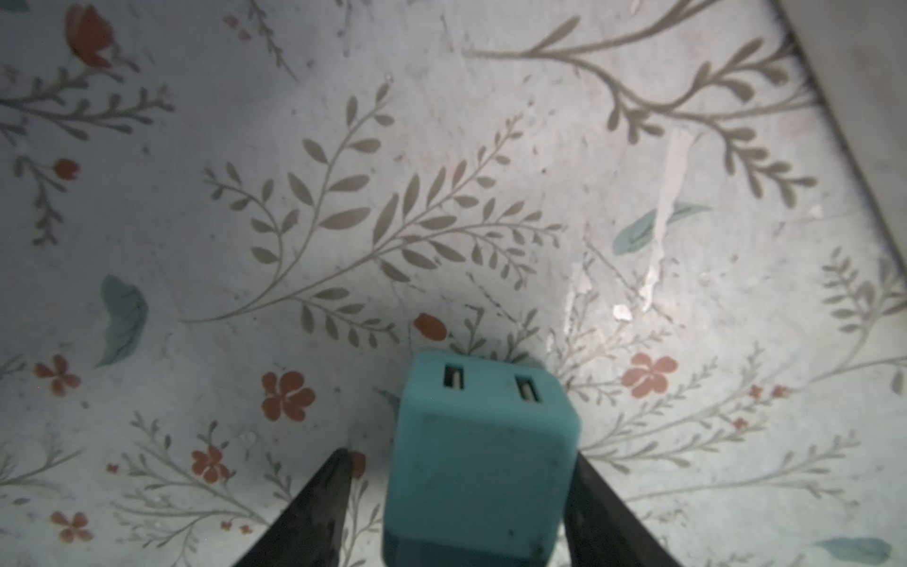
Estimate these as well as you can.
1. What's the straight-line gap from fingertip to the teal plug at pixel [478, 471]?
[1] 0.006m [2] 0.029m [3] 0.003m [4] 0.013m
[2] 0.029m
